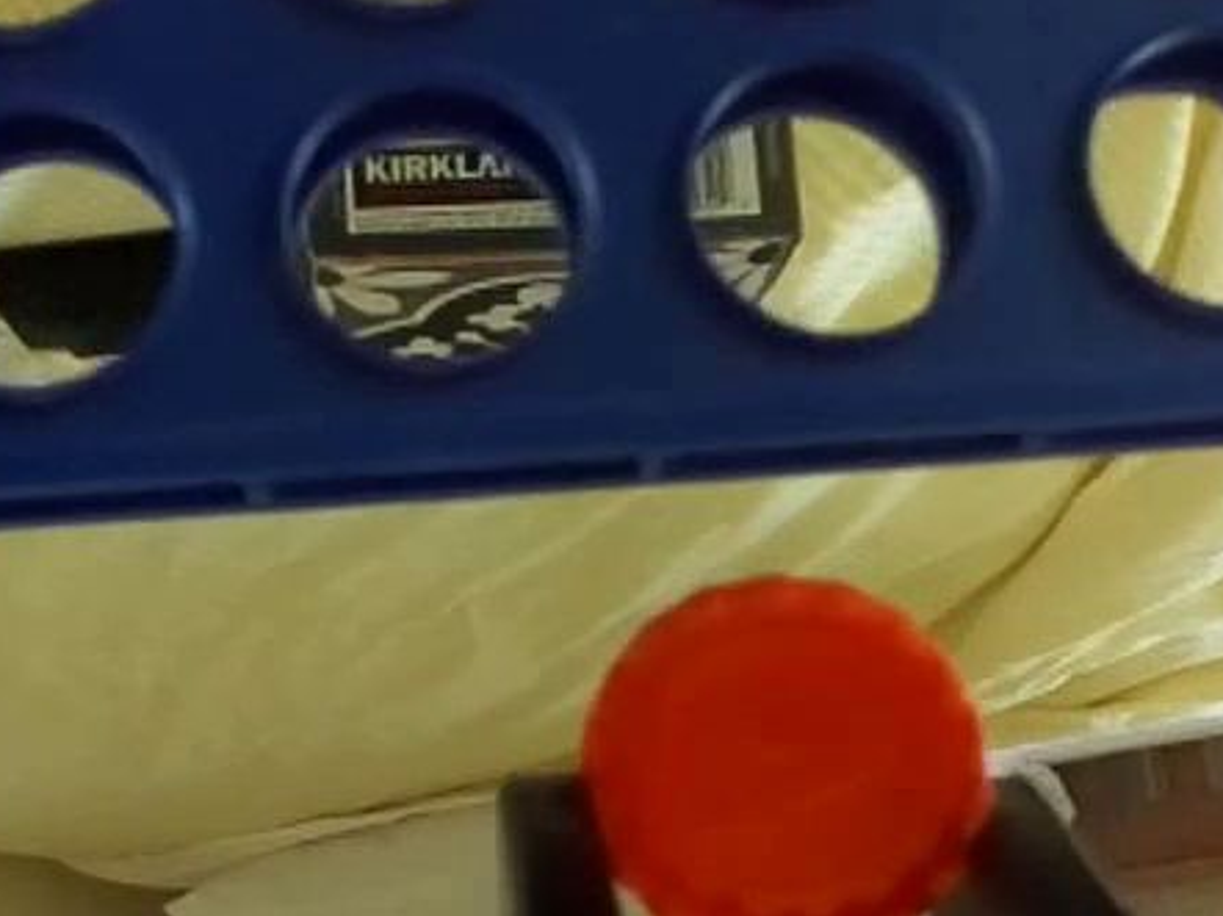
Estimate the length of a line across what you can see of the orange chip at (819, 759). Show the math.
Real size: about 3.0 cm
Endpoints: (600, 830), (972, 711)
Size in pixels = sqrt((972 - 600)^2 + (830 - 711)^2) = 391 px
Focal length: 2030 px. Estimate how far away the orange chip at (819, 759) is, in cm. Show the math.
Depth = focal length * real size / size in pixels = 2030 * 3.0 / 391 = 15.6 cm
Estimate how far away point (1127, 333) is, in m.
0.18
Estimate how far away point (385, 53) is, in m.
0.18
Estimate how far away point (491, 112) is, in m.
0.18
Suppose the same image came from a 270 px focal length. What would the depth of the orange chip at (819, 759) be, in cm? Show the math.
Depth = focal length * real size / size in pixels = 270 * 3.0 / 391 = 2.1 cm
